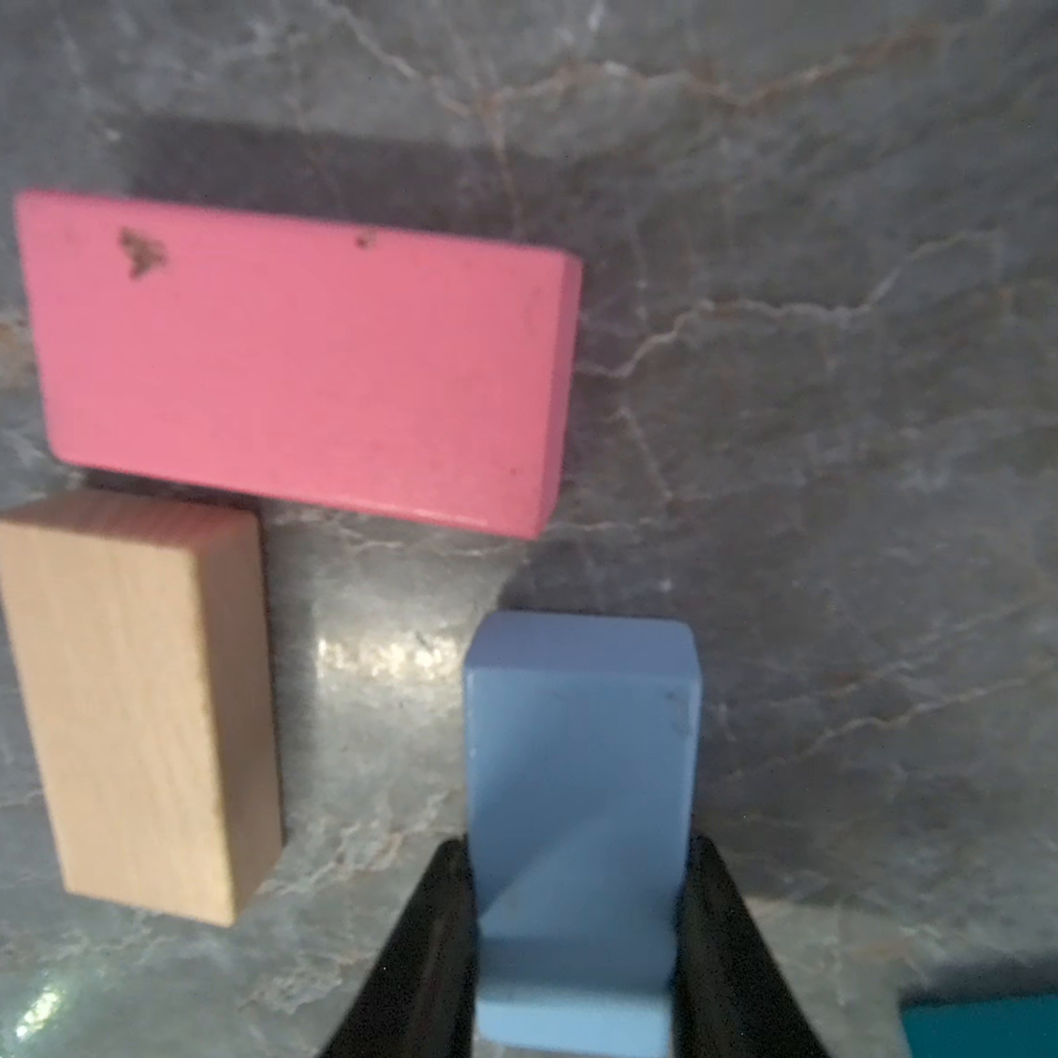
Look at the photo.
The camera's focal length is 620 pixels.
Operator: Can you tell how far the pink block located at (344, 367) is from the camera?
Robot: About 66 mm from the camera.
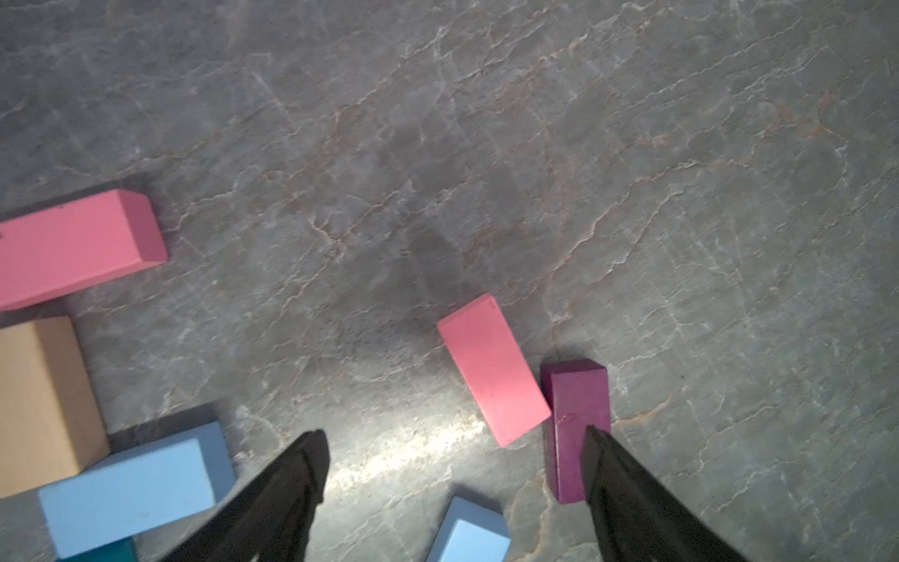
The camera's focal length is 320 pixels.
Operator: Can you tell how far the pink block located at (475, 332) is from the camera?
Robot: About 144 mm from the camera.
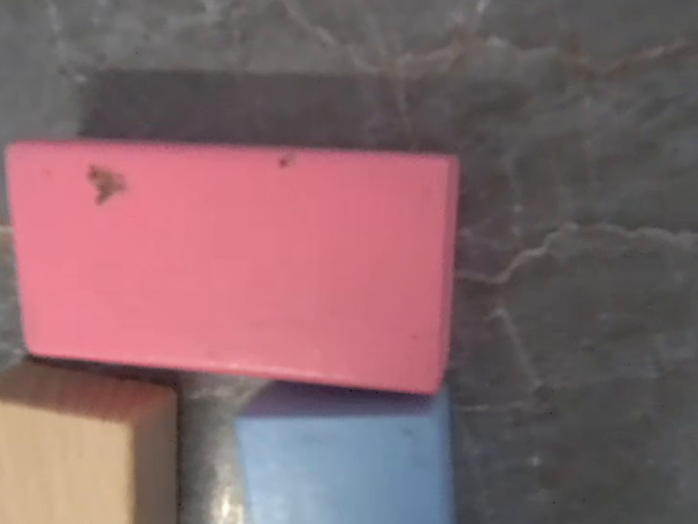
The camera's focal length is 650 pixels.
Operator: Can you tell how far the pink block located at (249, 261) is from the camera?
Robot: About 85 mm from the camera.
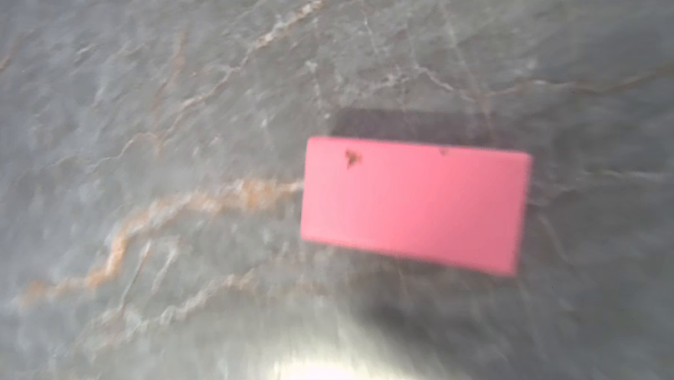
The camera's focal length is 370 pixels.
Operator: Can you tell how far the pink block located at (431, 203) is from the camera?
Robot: About 100 mm from the camera.
